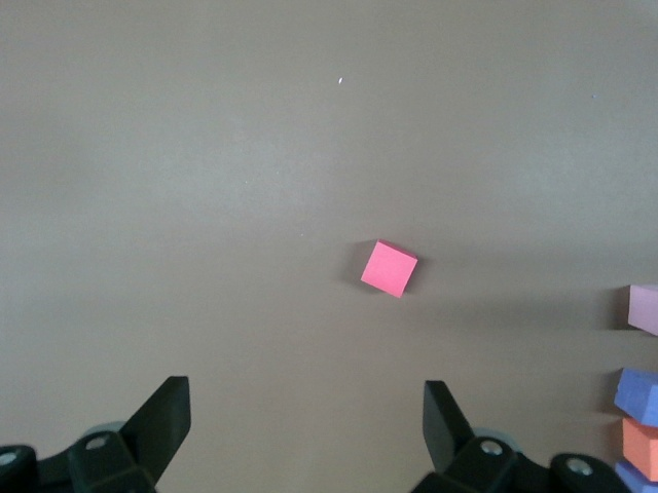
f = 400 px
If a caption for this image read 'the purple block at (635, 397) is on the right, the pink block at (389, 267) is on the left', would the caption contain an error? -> no
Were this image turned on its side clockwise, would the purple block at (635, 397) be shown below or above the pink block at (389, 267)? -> below
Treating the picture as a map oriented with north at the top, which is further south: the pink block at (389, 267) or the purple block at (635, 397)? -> the purple block
